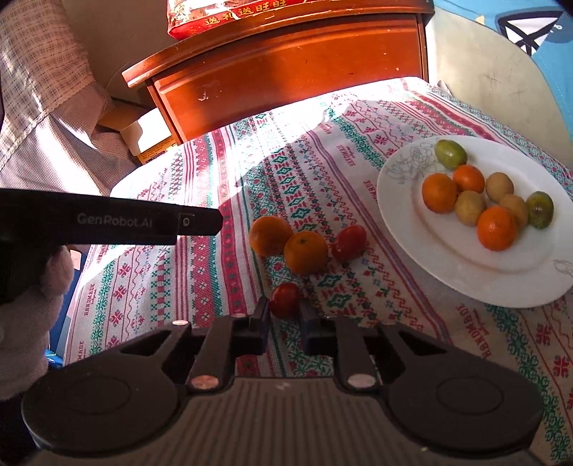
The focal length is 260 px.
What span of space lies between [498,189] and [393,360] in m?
0.183

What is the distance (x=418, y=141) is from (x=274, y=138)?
6.79 inches

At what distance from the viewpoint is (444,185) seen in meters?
0.167

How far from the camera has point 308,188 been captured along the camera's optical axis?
24.3cm

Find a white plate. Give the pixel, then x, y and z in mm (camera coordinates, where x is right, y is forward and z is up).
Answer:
(447, 258), at (109, 152, -12)

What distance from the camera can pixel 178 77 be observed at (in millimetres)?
308

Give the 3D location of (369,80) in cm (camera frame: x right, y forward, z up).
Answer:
(13.8, 35.3, 25.5)

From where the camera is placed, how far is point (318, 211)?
0.223 m

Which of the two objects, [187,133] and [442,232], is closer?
[442,232]

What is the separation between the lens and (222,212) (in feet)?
0.839

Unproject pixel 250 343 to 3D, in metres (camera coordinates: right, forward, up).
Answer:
(-0.012, 0.091, -0.037)

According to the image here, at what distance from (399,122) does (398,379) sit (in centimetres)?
32.0

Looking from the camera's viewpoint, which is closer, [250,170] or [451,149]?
[451,149]

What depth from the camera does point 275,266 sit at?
0.198 meters

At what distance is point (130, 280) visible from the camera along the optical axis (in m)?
0.233

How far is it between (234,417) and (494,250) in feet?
0.601

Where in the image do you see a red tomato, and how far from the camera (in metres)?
(349, 242), 0.177 metres

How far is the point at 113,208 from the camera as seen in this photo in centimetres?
9.2

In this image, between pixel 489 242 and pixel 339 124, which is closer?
pixel 489 242
